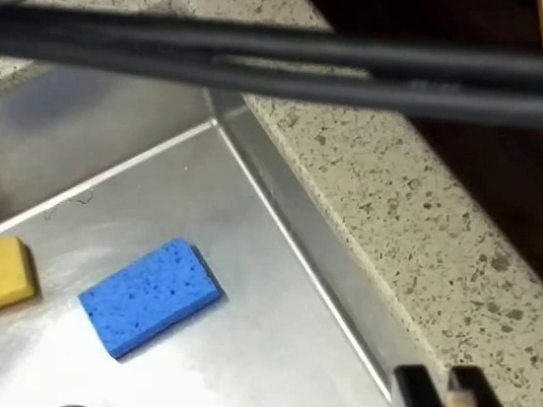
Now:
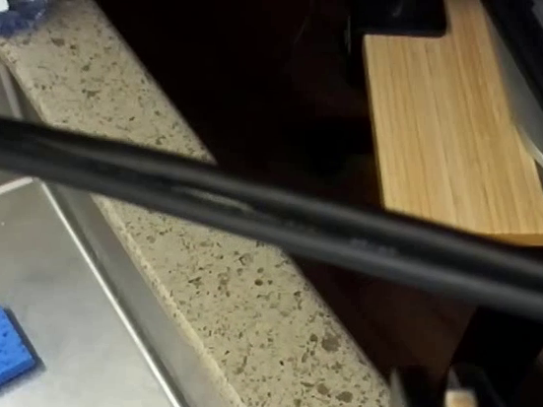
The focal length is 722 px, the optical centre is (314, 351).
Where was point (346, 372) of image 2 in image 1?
[516, 290]
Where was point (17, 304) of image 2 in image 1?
[201, 241]
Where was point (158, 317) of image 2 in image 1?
[330, 245]
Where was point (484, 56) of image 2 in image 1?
out of view
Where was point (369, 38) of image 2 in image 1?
out of view
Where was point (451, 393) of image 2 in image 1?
on the gripper
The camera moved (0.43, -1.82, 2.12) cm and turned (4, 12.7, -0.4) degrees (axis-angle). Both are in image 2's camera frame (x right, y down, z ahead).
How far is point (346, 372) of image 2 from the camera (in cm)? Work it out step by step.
In image 1: (516, 290)
Lens distortion: small
Without the rotation = (516, 290) rotated by (-4, -12.7, 0.4) degrees = (351, 343)
Disparity in y = 343 - 372 = -29 px
Pixels from centre = 343 - 351 = -8 px
Depth = (focal length * move down - pixels from centre * move ahead) / disparity = (722 * (-1.82) - (-8) * 2.12) / (-29) = (-1314.04 - (-16.96)) / (-29) = -1297.08 / (-29) = 44.7 cm
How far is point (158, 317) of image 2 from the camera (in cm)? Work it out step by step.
In image 1: (330, 245)
Lens distortion: small
Without the rotation = (330, 245) rotated by (-4, -12.7, 0.4) degrees = (169, 294)
Disparity in y = 294 - 317 = -23 px
Pixels from centre = 294 - 351 = -57 px
Depth = (focal length * move down - pixels from centre * move ahead) / disparity = (722 * (-1.82) - (-57) * 2.12) / (-23) = (-1314.04 - (-120.84)) / (-23) = -1193.2 / (-23) = 51.9 cm
